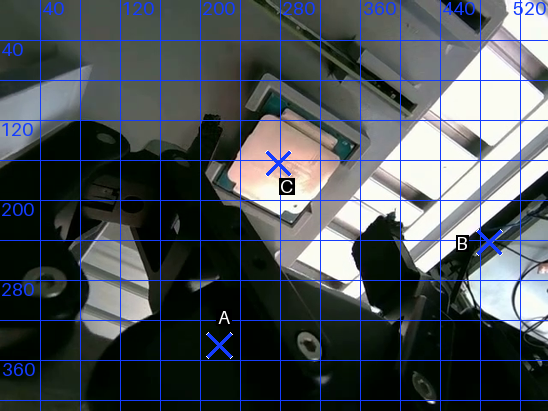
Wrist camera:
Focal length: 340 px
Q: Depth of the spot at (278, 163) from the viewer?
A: The camera is 159 millimetres from the spot at (278, 163).
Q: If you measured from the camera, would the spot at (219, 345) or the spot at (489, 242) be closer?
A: The spot at (219, 345).
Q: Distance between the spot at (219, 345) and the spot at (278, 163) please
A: My estimate is 106 millimetres.
